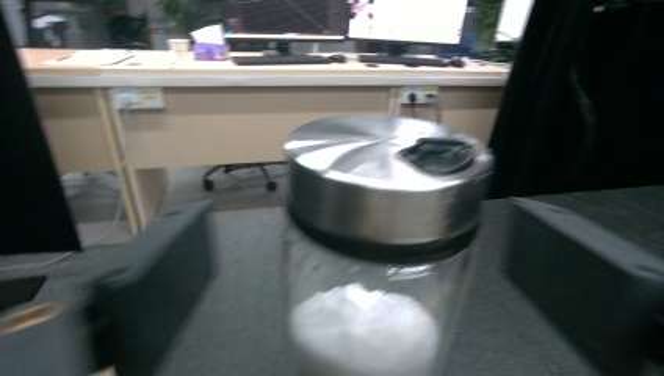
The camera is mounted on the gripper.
Range to point column 456, row 110? 1.58 meters
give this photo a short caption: shaker jar in front of an office desk
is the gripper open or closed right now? it's open, with its jaws spread wide apart.
what is distance of the beige desk at column 235, row 118 to the camera 1.39 meters
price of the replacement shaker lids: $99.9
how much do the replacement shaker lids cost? $99.9
How far away does point column 588, row 90 sit from the point where this was shot? 1.15 meters
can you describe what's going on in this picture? a clear jar with a shiny metal lid and white contents stands on a dark grey surface, with a dark gripper jaw on either side. behind it is a light wood desk with monitors, keyboards and a tissue box, and a wheeled chair base shows underneath.
